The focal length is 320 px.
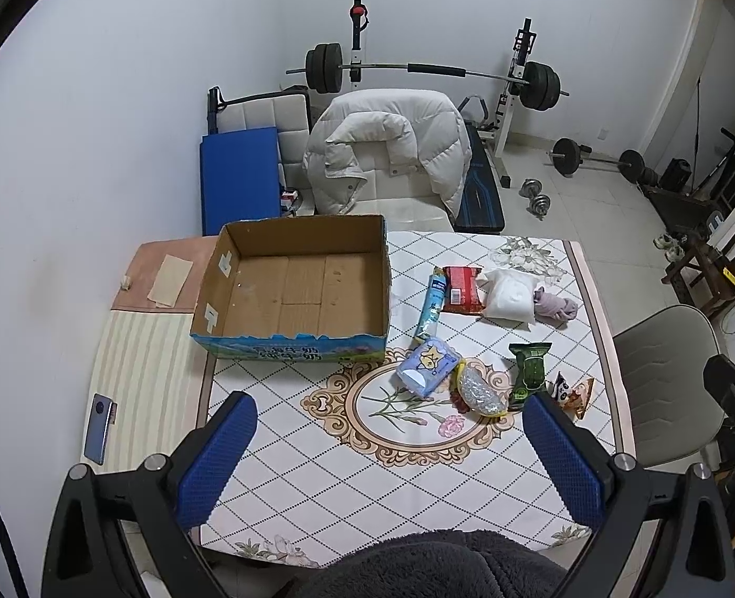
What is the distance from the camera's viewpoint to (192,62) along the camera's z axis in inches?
30.90

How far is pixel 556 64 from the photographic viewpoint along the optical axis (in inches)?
60.03

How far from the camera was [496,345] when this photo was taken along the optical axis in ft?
1.897

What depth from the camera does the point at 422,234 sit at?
724 millimetres

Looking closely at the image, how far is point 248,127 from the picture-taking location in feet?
3.466

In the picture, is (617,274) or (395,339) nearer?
(395,339)

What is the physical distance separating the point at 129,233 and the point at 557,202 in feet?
7.501

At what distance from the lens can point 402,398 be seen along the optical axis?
53.7 centimetres

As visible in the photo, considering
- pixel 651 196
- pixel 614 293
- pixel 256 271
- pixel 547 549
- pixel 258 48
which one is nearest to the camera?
pixel 547 549

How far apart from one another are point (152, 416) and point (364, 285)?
1.720ft

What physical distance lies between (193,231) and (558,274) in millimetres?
1168

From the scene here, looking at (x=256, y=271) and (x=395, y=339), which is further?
(x=256, y=271)

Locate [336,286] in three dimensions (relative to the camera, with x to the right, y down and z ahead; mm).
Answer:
(-63, -26, 649)

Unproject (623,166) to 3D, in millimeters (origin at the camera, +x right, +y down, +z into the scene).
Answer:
(2277, -1197, 2024)

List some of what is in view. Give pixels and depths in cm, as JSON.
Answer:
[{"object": "table", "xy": [335, 494], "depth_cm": 45.5}]

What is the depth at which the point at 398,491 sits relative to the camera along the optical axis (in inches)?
17.86

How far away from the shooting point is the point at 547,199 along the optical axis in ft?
5.489

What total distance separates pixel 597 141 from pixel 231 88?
9.017ft
